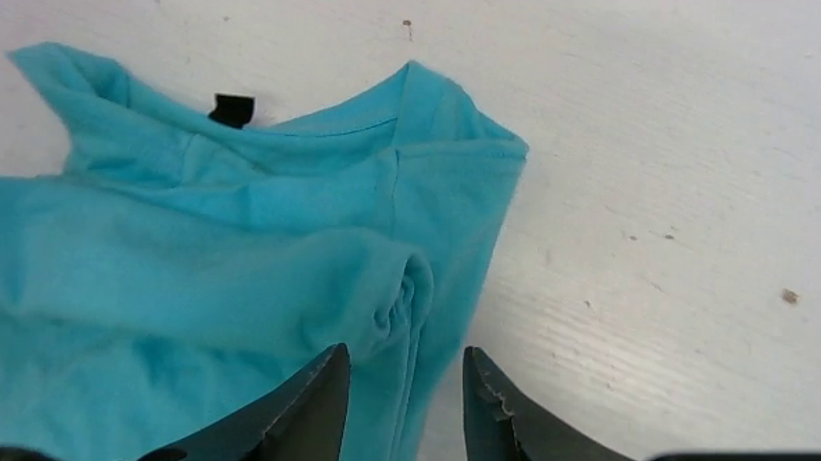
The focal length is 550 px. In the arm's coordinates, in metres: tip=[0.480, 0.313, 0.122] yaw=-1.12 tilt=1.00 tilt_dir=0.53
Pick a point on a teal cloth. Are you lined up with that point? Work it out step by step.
Teal cloth: pixel (166, 277)
Spot straight below the gripper: (434, 359)
Gap right in the picture ≈ -0.095 m
Gap up in the picture ≈ 0.029 m
Picture right, in the arm's axes = (cos(yaw), sin(yaw)) = (cos(-1.12), sin(-1.12)) = (0.436, -0.900)
Picture up, in the arm's axes = (-sin(yaw), cos(yaw)) = (0.900, 0.436)
Move = gap right × picture right + gap up × picture up = -0.095 × (0.436, -0.900) + 0.029 × (0.900, 0.436) = (-0.015, 0.098) m
Goal = tip + move = (0.480, 0.313) + (-0.015, 0.098) = (0.465, 0.411) m
Length of the move = √((-0.015)² + 0.098²) = 0.099 m
Lined up (within 0.02 m)? 0.099 ≥ 0.02, so no
